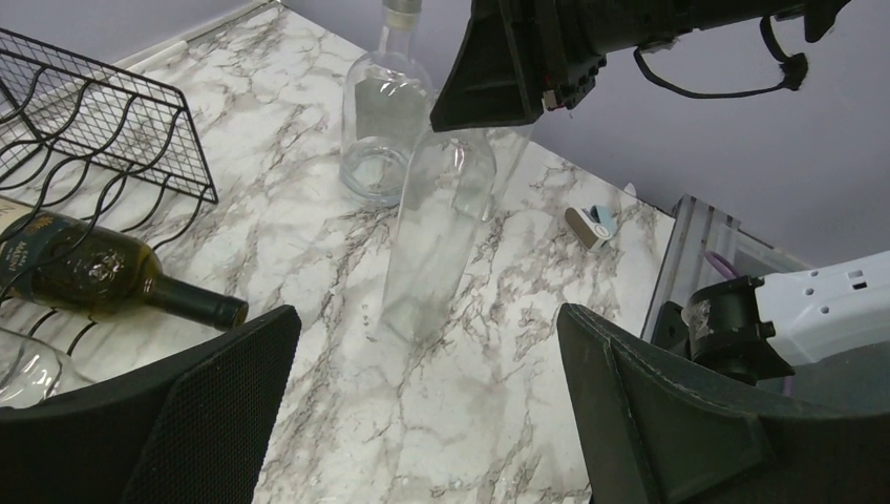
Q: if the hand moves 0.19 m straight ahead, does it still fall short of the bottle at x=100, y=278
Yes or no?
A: no
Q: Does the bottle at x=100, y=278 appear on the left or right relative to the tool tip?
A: left
